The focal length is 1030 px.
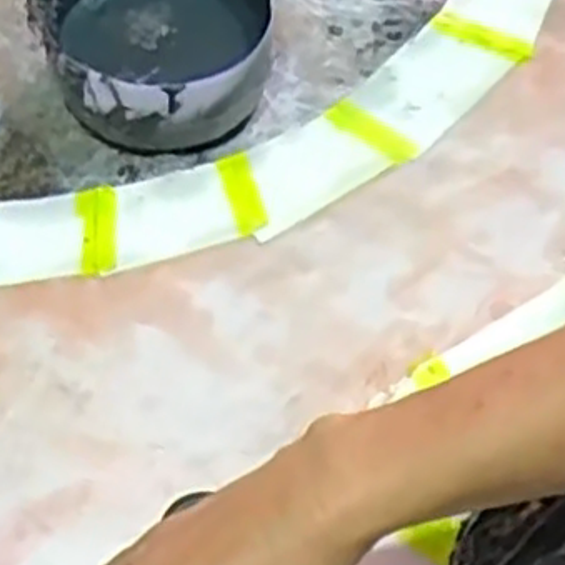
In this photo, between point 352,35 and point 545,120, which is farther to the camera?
point 352,35

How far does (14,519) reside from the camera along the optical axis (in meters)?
0.465

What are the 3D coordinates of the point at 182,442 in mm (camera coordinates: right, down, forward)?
(-47, 76, 484)

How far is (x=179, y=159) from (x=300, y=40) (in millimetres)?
148

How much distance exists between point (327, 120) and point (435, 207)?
86 millimetres

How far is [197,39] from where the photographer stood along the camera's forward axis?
0.796 meters

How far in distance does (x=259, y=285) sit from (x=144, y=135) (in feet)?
0.898

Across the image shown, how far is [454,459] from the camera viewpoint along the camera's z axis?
1.167ft

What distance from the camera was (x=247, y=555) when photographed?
1.168 ft

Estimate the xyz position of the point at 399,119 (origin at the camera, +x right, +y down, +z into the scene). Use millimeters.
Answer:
(65, -91, 583)

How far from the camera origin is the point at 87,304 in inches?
20.52

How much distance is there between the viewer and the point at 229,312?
1.710ft

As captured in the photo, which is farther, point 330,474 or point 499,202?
point 499,202

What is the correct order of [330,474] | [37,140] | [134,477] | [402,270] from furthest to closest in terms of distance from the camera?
[37,140] → [402,270] → [134,477] → [330,474]

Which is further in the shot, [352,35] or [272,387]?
[352,35]

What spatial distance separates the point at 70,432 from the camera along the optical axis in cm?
48.5

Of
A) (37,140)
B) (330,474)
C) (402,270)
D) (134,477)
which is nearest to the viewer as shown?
(330,474)

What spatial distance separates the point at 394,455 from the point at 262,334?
165mm

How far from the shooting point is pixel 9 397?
1.626 ft

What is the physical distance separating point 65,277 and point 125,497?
12.3cm

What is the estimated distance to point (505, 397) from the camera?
0.364 m

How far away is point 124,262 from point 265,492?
198mm

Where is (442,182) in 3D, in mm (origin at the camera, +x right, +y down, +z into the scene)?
(85, -53, 556)
